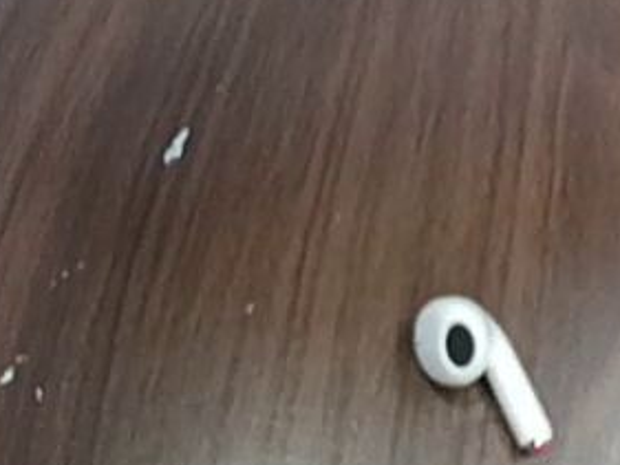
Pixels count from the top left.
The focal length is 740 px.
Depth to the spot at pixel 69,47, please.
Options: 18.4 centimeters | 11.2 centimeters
18.4 centimeters
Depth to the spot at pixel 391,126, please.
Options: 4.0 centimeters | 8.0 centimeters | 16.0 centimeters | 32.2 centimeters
16.0 centimeters
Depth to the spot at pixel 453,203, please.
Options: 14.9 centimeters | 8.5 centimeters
14.9 centimeters
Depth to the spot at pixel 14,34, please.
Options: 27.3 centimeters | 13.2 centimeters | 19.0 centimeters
19.0 centimeters
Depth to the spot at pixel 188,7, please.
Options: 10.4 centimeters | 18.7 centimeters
18.7 centimeters
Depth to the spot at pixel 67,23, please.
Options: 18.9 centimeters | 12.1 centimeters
18.9 centimeters
